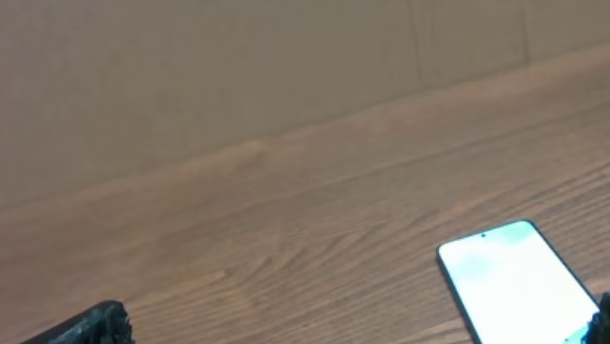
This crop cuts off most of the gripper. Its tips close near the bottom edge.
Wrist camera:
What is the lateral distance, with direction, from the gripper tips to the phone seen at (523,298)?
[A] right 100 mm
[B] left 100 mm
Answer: [A]
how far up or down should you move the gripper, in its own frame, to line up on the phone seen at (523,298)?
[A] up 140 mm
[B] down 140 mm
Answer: [B]
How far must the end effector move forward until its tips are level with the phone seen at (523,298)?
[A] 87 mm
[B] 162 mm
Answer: [B]
